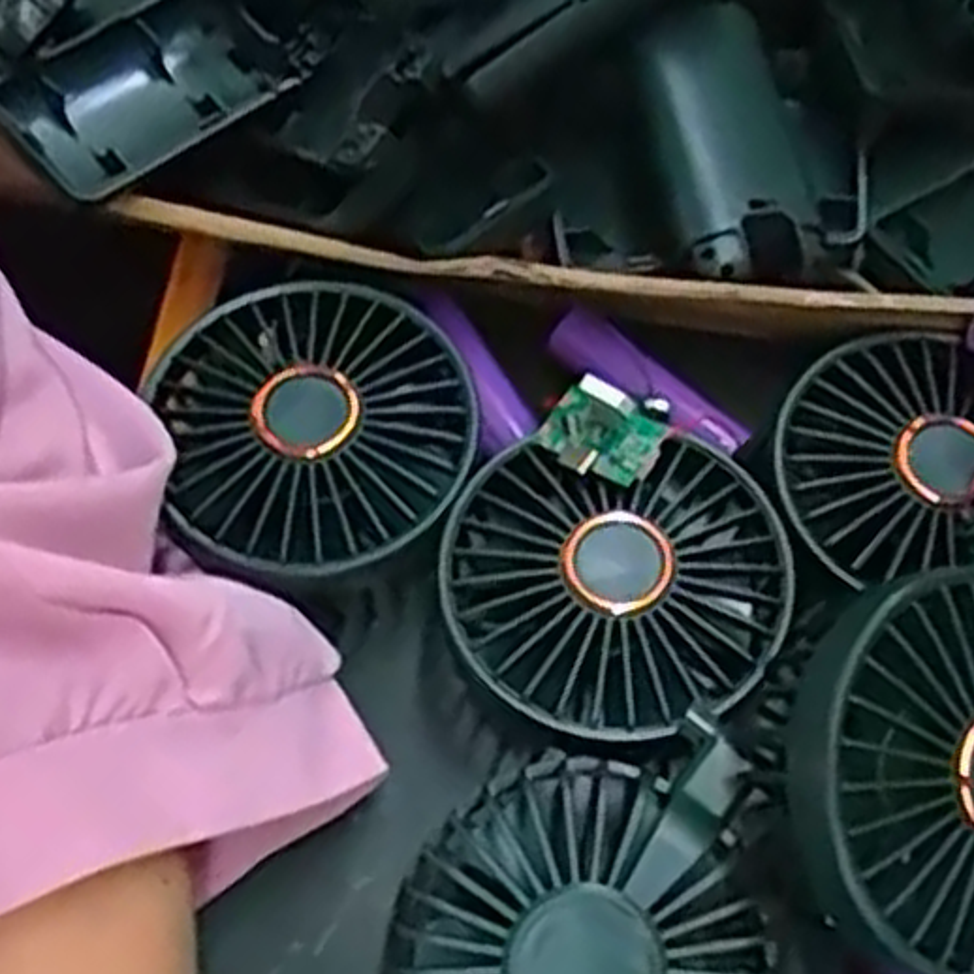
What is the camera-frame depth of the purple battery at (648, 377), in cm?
39.4
